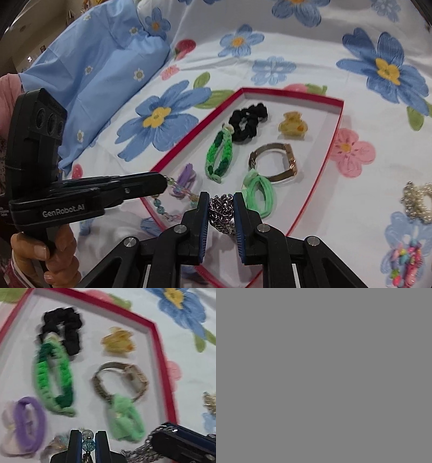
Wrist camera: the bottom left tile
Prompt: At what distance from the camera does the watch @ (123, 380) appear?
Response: 26.5 centimetres

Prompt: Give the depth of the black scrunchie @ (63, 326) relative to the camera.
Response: 25.4 centimetres

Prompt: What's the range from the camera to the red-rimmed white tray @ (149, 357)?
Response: 32.2 centimetres

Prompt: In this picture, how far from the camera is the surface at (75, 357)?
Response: 25.1 centimetres

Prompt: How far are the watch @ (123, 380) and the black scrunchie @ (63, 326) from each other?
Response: 10.5 centimetres

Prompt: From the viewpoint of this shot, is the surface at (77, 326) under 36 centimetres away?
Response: yes

